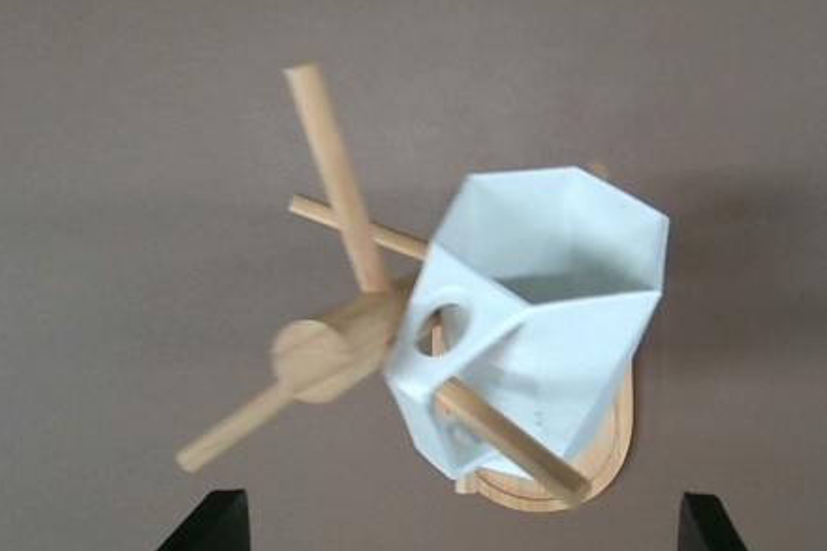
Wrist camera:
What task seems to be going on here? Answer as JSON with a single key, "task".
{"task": "hanging a mug on a wooden peg rack or taking it off"}
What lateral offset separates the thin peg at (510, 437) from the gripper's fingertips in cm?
Right by 1.0 centimeters.
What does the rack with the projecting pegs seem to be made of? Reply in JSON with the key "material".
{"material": "wood"}
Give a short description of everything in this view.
A pale, angular, six-sided cup is at a wooden stand with several pegs sticking out, and the stand has a rounded base. They are on a plain brownish-grey surface. Two dark gripper fingertips show at the bottom edge of the photo.
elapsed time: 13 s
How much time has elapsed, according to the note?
The elapsed time is 13 seconds.
